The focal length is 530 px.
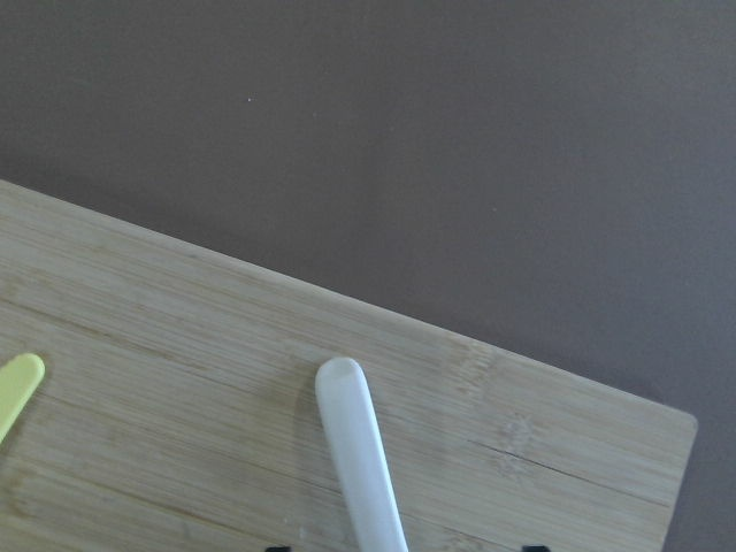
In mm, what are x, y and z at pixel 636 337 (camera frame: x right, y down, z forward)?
(104, 23, 207)

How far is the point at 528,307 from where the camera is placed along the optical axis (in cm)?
20.6

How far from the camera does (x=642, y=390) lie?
0.677 ft

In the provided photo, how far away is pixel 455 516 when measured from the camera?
0.18m

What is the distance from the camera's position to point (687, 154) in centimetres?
21.3

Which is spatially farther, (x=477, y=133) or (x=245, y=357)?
(x=477, y=133)

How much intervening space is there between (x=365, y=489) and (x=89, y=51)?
0.19 metres

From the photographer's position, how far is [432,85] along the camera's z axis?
8.21 inches

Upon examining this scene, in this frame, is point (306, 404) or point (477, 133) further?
point (477, 133)

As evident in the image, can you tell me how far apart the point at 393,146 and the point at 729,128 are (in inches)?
5.37

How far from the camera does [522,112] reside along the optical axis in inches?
8.26

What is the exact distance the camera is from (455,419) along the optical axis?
186 mm

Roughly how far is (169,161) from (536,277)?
146mm

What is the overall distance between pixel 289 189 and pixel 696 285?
163 mm

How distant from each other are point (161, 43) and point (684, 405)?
0.24 meters

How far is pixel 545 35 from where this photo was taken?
21.2cm

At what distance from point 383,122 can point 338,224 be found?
4.4cm

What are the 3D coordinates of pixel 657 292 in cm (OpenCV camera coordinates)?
(11.3, 0.5, 20.9)

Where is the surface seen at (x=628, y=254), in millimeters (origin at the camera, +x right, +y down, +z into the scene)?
(102, -10, 209)

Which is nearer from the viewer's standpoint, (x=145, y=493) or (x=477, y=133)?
(x=145, y=493)

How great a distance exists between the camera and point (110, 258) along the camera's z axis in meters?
0.18
